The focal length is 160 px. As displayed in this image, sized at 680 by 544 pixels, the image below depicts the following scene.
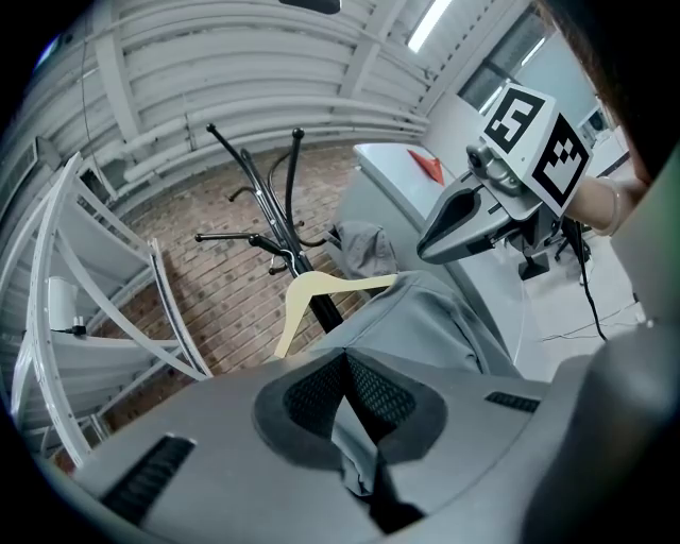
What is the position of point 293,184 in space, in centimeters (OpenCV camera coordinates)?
(-35.1, -62.6, 105.7)

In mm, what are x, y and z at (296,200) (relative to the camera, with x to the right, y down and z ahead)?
(-306, -477, 1015)

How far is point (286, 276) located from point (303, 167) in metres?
0.93

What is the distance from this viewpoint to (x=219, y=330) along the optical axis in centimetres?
62.3

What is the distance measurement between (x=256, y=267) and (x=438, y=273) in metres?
0.81

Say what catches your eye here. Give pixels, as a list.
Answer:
- garment [435, 319]
- hanger [318, 289]

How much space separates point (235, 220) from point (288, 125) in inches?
35.38

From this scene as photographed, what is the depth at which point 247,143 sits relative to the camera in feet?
2.94

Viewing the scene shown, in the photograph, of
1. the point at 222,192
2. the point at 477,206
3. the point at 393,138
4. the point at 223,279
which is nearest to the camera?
the point at 477,206

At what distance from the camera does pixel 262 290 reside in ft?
2.49

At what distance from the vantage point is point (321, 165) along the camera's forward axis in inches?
48.40

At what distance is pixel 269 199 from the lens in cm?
35.2

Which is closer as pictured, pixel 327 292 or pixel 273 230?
pixel 327 292

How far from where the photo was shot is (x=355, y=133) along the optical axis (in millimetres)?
1531

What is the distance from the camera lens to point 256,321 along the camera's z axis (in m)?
0.70

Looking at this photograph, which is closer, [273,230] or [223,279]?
[273,230]

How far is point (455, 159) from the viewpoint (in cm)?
219.9

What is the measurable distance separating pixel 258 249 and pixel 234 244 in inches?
5.57
